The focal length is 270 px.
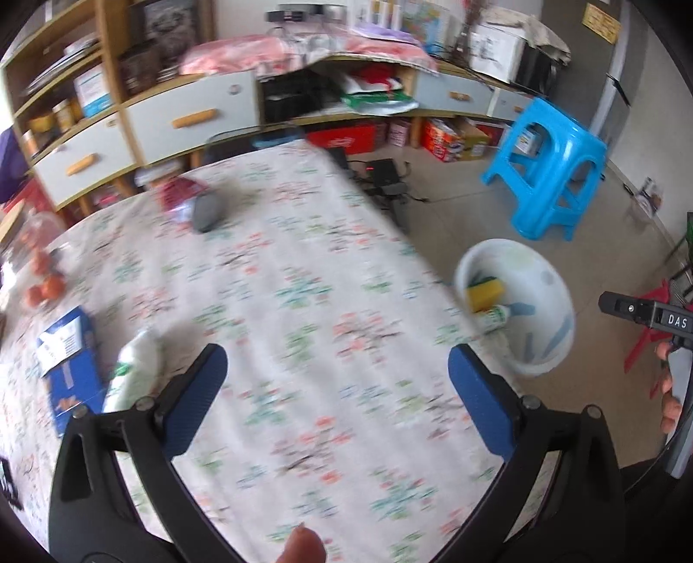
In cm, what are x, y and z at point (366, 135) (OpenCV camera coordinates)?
(11.3, -52.3, 92.1)

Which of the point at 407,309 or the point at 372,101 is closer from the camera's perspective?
the point at 407,309

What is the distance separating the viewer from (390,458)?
0.524ft

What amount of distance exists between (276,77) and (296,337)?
0.722m

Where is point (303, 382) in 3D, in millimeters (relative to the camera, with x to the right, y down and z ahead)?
(-26, 86, 195)

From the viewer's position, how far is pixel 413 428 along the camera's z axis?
6.82 inches

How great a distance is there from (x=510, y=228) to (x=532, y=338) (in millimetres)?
628

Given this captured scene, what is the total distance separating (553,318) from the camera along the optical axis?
279mm

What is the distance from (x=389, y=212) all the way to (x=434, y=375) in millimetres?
640

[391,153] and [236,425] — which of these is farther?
[391,153]

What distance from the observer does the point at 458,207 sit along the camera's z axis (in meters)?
0.831

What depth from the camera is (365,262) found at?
264mm

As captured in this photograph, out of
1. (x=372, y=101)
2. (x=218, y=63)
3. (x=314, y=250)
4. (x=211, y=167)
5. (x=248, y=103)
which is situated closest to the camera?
(x=314, y=250)

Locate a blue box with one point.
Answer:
[69,364]

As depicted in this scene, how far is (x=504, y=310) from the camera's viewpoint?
364 mm

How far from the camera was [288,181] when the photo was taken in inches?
13.18

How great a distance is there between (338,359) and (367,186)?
652 mm

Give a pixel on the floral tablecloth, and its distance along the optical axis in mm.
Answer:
(303, 269), 256 mm

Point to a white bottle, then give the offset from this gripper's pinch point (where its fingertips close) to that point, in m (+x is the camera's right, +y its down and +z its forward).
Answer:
[134,368], offset (-0.158, 0.041, 0.024)

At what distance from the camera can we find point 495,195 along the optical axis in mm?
903
